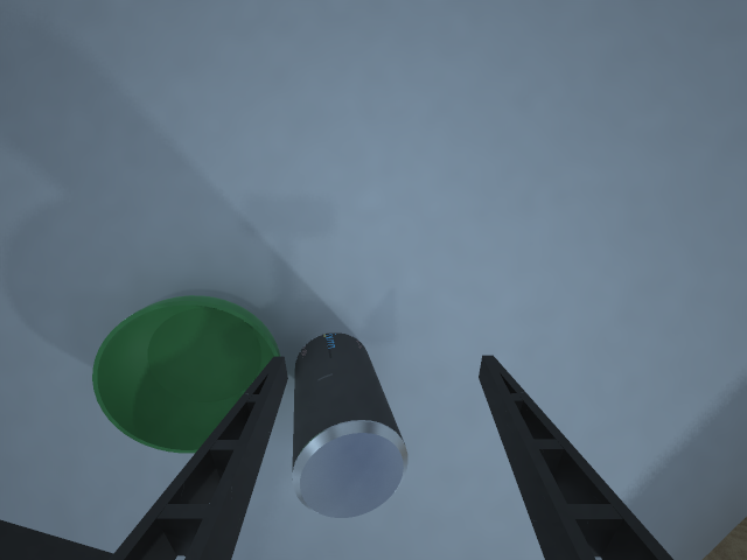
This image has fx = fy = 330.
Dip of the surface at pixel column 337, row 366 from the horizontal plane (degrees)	90
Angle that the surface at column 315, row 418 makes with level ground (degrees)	90
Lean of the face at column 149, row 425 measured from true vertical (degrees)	12
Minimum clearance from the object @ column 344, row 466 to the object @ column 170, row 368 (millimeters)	10
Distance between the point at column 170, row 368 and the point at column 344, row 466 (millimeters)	172
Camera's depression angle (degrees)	70
